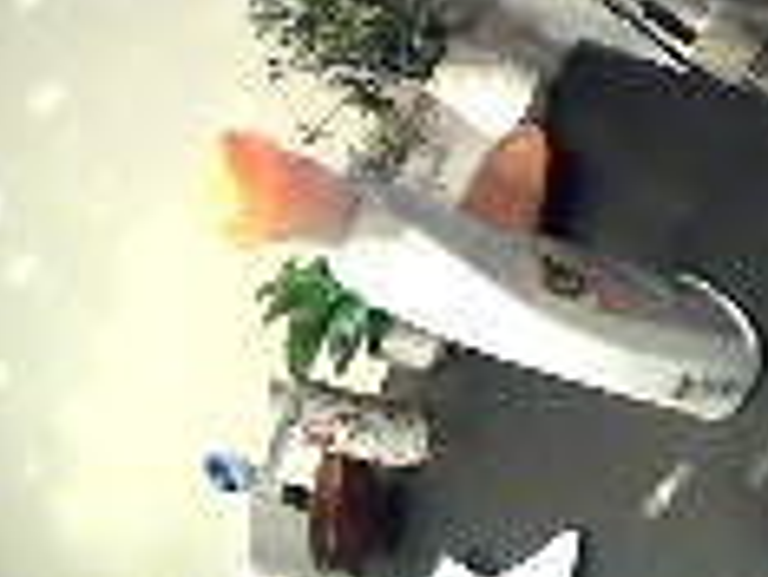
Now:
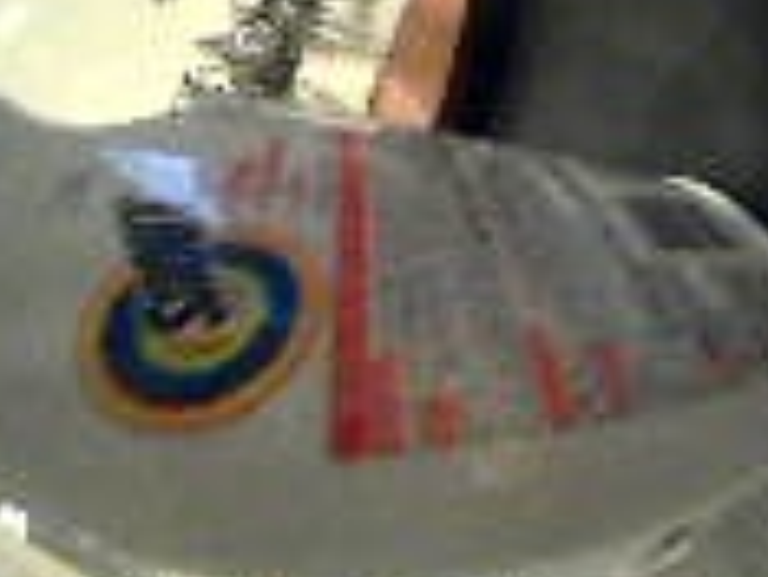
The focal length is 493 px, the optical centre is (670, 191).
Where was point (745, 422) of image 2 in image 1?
[709, 338]
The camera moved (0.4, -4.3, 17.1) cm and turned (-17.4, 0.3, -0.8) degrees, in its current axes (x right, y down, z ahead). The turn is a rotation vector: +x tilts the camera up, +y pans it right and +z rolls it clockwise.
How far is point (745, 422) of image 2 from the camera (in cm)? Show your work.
Match in image 1: (709, 338)
Lens distortion: too large to triangulate
Estimated depth ≈ 8.3 cm
